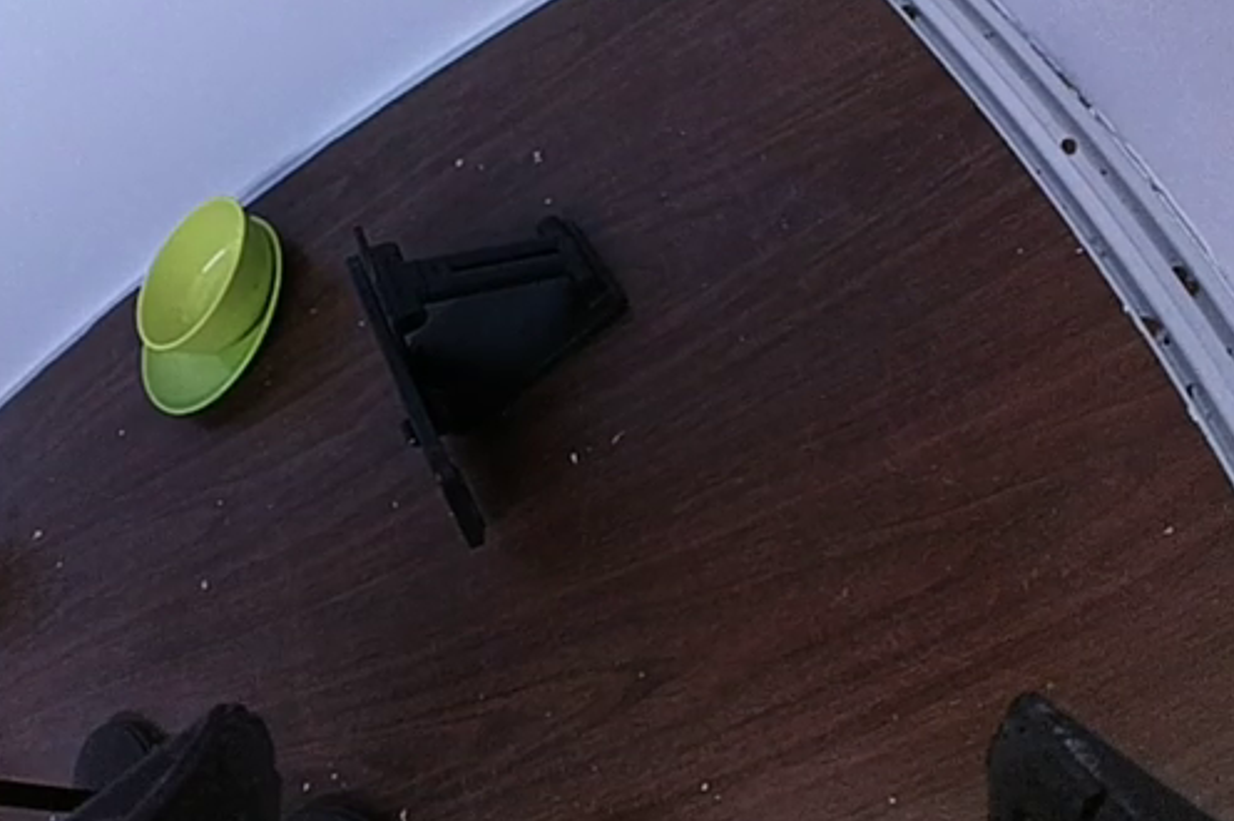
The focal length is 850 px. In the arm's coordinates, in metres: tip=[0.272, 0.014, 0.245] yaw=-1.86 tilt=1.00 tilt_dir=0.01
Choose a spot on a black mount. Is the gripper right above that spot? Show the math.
Black mount: pixel (471, 327)
Going straight down, the gripper lands at: (890, 737)
Gap right in the image ≈ -0.185 m
Gap up in the image ≈ 0.212 m
Image right, in the arm's axes = (cos(yaw), sin(yaw)) = (cos(-1.86), sin(-1.86)) = (-0.285, -0.958)
Image up, in the arm's axes = (-sin(yaw), cos(yaw)) = (0.958, -0.285)
Move = gap right · image right + gap up · image up = -0.185 · (-0.285, -0.958) + 0.212 · (0.958, -0.285) = (0.256, 0.117) m
Target = tip + move = (0.272, 0.014) + (0.256, 0.117) = (0.528, 0.131) m
Length of the move = √(0.256² + 0.117²) = 0.281 m
Lined up (within 0.02 m)? 0.281 ≥ 0.02, so no
